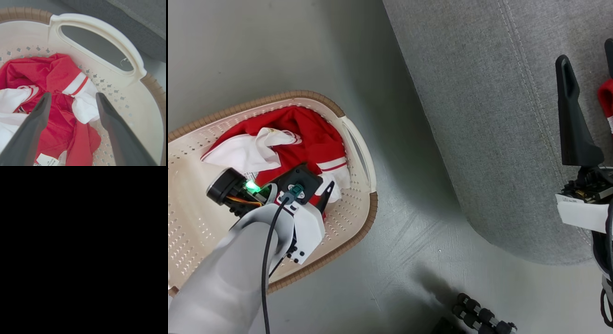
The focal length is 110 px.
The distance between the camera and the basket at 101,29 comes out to 10.5cm.
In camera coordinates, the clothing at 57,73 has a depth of 12.9cm.
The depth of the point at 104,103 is 8.9cm.
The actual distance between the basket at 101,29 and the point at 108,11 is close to 13.5cm.
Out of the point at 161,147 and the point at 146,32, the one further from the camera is the point at 146,32.
